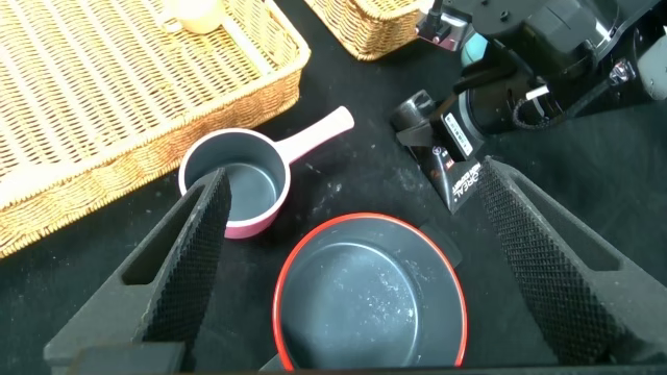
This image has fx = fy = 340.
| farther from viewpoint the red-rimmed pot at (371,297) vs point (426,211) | point (426,211) |
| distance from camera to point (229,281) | 0.289 meters |
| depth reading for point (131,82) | 0.339 meters |
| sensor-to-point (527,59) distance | 0.213 meters |
